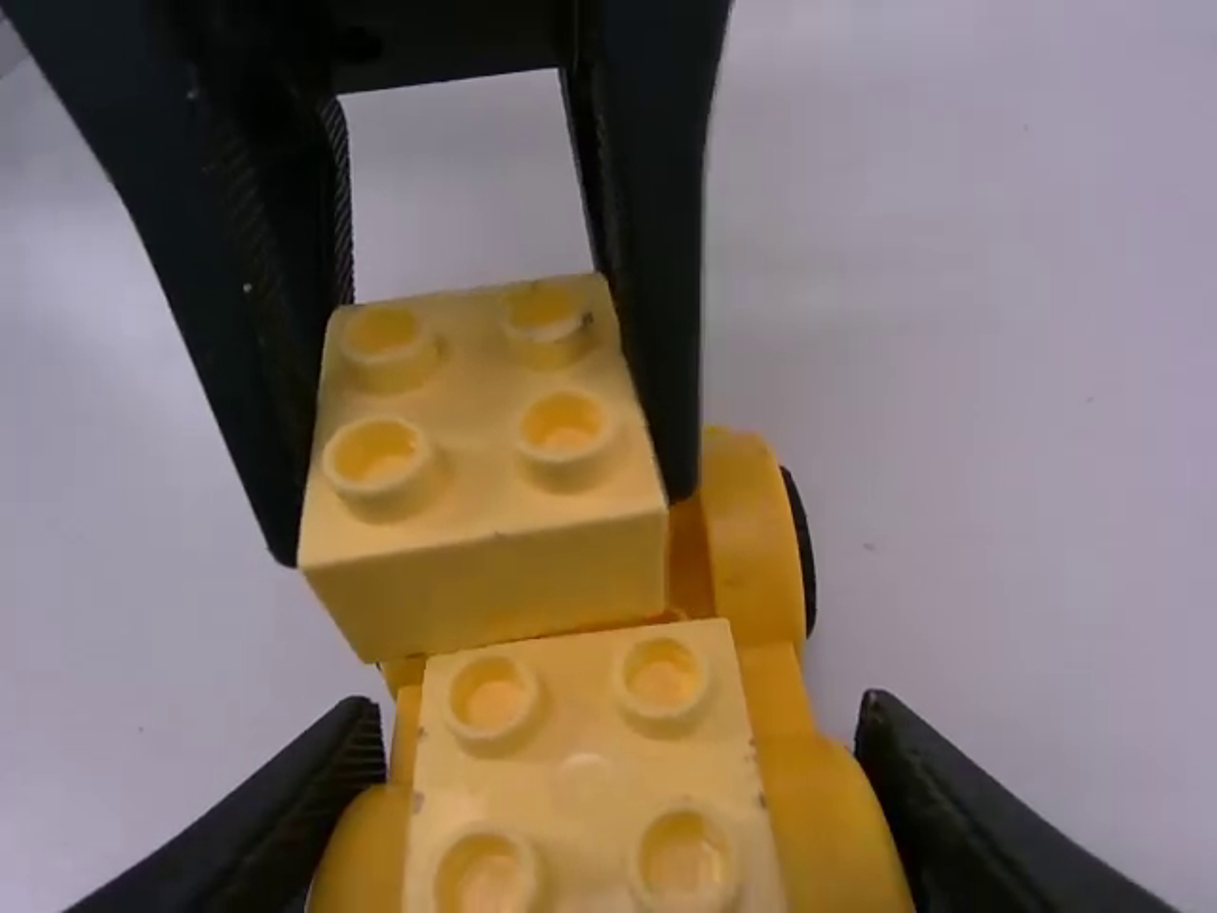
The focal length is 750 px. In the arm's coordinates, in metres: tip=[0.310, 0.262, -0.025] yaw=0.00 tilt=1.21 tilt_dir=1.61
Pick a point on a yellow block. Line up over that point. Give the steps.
Yellow block: at (483, 495)
Going straight down, the gripper lands at: (616, 738)
Offset right in the picture: about -0.008 m
Offset up in the picture: about 0.005 m
Picture right, in the arm's axes = (cos(yaw), sin(yaw)) = (cos(0.00), sin(0.00)) = (1.000, 0.000)
Picture up, in the arm's axes = (-sin(yaw), cos(yaw)) = (0.000, 1.000)
Move = offset right * picture right + offset up * picture up = -0.008 * (1.000, 0.000) + 0.005 * (0.000, 1.000) = (-0.008, 0.005) m
Target = tip + move = (0.310, 0.262) + (-0.008, 0.005) = (0.302, 0.267) m
Length of the move = sqrt((-0.008)^2 + 0.005^2) = 0.009 m
Lined up before the move (within 0.02 m)? 0.009 < 0.02, so yes
